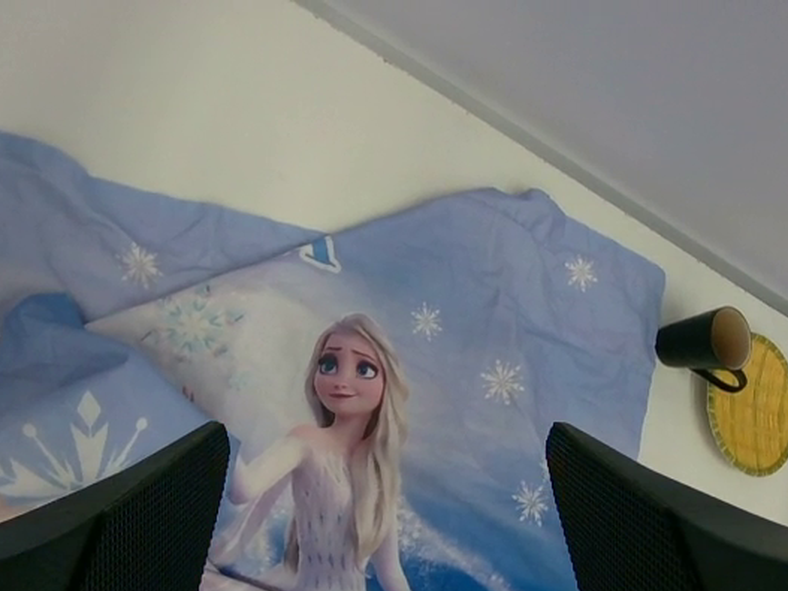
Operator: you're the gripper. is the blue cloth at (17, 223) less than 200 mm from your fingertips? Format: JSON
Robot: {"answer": false}
